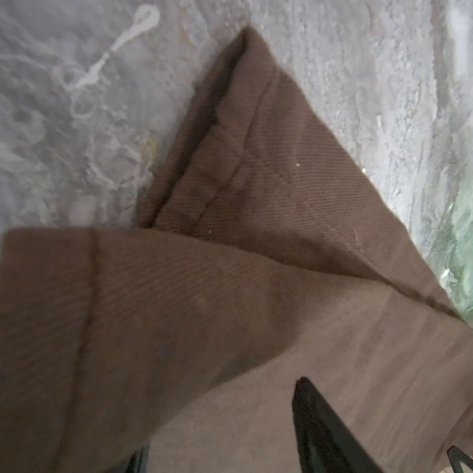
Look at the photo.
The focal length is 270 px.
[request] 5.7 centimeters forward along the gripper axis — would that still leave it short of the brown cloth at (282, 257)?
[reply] nope
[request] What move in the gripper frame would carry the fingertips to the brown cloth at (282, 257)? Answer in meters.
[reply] right by 0.027 meters, up by 0.032 meters, forward by 0.038 meters
